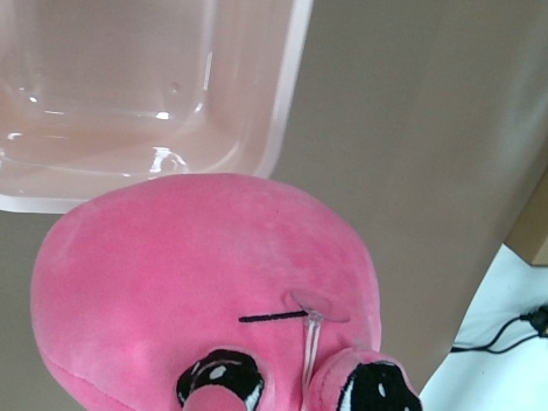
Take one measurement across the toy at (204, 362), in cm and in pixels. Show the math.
Real size: about 14.2 cm
Endpoints: (83, 404), (376, 304)
Size in the image = sqrt((376 - 83)^2 + (404 - 304)^2) = 310 px
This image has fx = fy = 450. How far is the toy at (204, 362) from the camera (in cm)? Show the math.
Distance = focal length * real size / size in the image = 450 * 14.2 / 310 = 20.6 cm
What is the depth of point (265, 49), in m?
0.319
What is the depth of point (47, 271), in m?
0.206
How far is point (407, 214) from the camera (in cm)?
58.7
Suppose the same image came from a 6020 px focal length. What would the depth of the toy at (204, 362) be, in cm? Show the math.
Distance = focal length * real size / size in the image = 6020 * 14.2 / 310 = 275.8 cm
